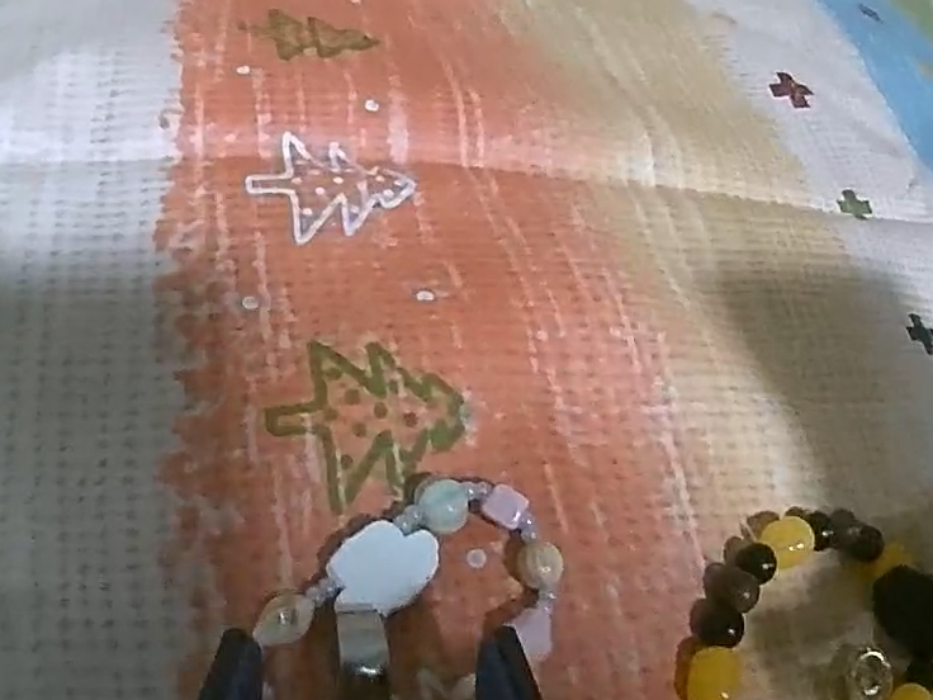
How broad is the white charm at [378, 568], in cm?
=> 2.0 cm
